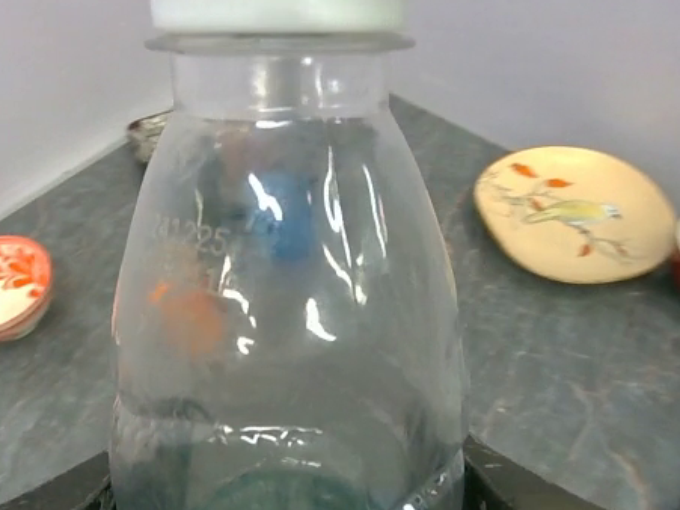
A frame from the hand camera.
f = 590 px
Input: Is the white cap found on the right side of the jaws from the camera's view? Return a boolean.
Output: False
